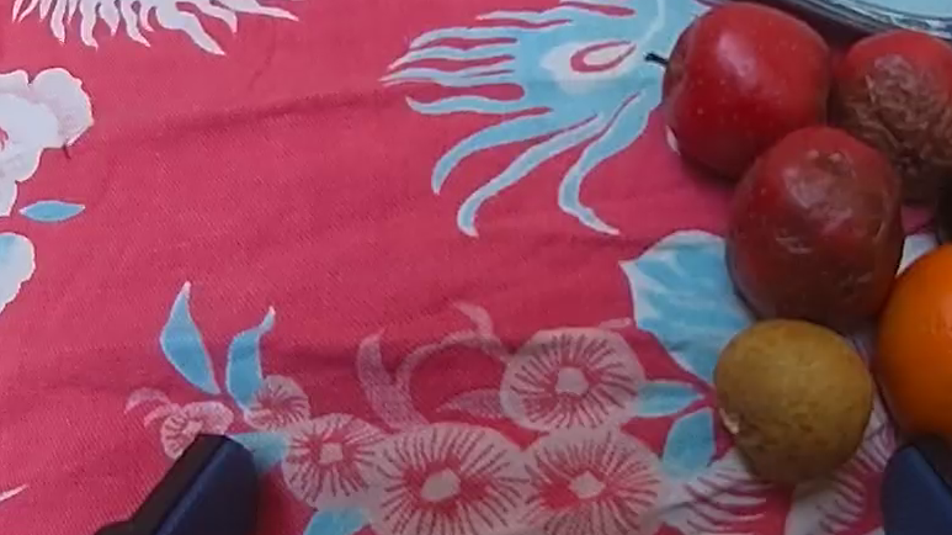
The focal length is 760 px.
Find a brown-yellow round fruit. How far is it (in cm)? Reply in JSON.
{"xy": [793, 391], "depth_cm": 9.8}
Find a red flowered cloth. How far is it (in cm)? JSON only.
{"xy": [293, 147], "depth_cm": 14.5}
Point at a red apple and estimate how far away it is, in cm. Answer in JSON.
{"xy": [745, 79], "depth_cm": 12.2}
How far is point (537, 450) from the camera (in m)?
0.113
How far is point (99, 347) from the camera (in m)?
0.122
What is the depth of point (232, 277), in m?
0.130
